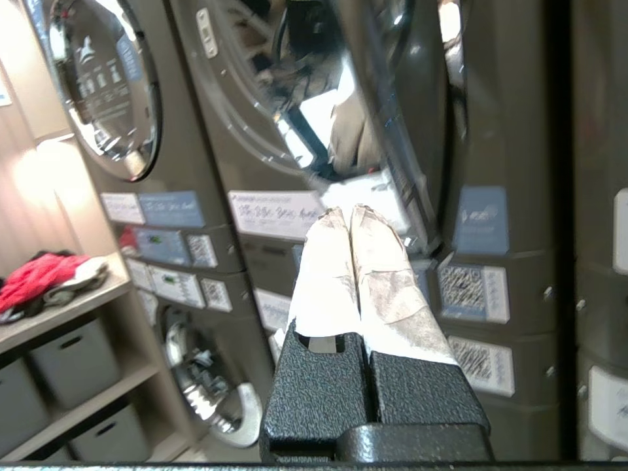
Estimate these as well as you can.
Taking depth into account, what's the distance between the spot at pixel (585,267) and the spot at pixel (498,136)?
I get 19.1 cm.
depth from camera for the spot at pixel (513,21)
Roughly 48.0 cm.
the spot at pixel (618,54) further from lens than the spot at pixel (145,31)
nope
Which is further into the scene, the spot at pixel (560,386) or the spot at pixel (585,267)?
The spot at pixel (560,386) is further away.
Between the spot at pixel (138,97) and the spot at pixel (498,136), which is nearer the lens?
The spot at pixel (498,136) is in front.
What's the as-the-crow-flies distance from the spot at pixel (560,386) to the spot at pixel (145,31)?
~105.1 cm
